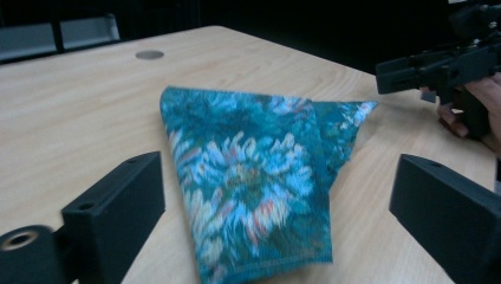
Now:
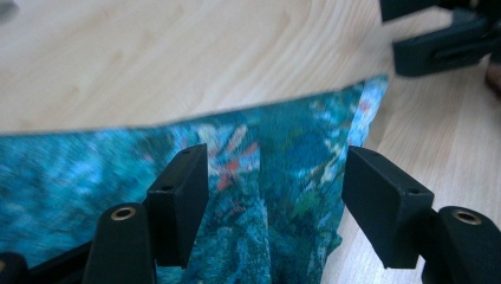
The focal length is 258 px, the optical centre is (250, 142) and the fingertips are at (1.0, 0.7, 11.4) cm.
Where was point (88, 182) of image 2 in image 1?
[230, 107]
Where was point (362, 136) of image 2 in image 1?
[362, 117]
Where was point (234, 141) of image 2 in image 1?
[300, 101]
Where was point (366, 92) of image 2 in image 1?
[365, 103]
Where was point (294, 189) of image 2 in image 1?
[327, 128]
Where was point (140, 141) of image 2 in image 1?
[255, 96]
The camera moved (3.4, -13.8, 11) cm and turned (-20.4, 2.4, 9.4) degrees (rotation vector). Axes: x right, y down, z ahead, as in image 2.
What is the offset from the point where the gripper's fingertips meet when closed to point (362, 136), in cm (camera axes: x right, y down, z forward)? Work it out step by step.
Match in image 1: (362, 117)
Lens distortion: small
Without the rotation = (362, 117) rotated by (20.4, -2.4, -9.4) degrees = (348, -2)
Shift in y = -2 - 136 = -138 px
Pixels from centre = -2 - 142 = -144 px
Depth = (focal length * move down - pixels from centre * move ahead) / shift = (258 * (-13.8) - (-144) * 11) / (-138) = (-3560.4 - (-1584)) / (-138) = -1976.4 / (-138) = 14.3 cm
Right of the camera = (x - centre x) * depth / focal length = (362 - 250) * 14.3 / 258 = 6.2 cm
Down from the camera = (y - centre y) * depth / focal length = (136 - 142) * 14.3 / 258 = -0.3 cm
Offset = (right, down, depth) - fingertips = (6.2, -0.3, 14.3) - (1.0, 0.7, 11.4) = (5.2, -1.0, 2.9) cm
Between the fingers? no
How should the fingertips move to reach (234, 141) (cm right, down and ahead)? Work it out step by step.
Match in image 1: (300, 101)
Lens distortion: small
Without the rotation = (300, 101) rotated by (20.4, -2.4, -9.4) degrees = (278, -11)
Shift in y = -11 - 141 = -152 px
Pixels from centre = -11 - 142 = -153 px
Depth = (focal length * move down - pixels from centre * move ahead) / shift = (258 * (-13.8) - (-153) * 11) / (-152) = (-3560.4 - (-1683)) / (-152) = -1877.4 / (-152) = 12.4 cm
Right of the camera = (x - centre x) * depth / focal length = (234 - 250) * 12.4 / 258 = -0.8 cm
Down from the camera = (y - centre y) * depth / focal length = (141 - 142) * 12.4 / 258 = 0.0 cm
Offset = (right, down, depth) - fingertips = (-0.8, 0.0, 12.4) - (1.0, 0.7, 11.4) = (-1.8, -0.7, 1.0) cm
Between the fingers? maybe
